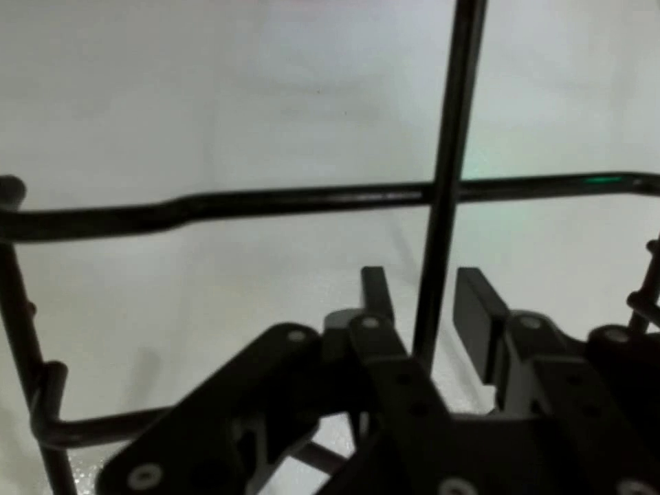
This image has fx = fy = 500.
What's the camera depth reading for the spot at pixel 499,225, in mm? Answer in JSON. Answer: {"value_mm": 323}
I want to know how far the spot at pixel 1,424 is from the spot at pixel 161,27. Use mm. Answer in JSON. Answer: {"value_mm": 225}
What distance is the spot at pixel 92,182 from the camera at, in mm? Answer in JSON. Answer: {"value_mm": 269}
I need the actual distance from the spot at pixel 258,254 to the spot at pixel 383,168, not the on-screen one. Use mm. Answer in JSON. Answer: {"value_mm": 93}
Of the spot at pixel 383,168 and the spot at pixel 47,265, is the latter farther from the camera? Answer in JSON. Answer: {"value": false}
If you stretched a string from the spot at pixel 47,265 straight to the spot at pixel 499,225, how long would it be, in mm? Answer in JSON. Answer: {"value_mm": 263}
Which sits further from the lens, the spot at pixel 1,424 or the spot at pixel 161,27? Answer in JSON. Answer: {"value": "spot at pixel 161,27"}
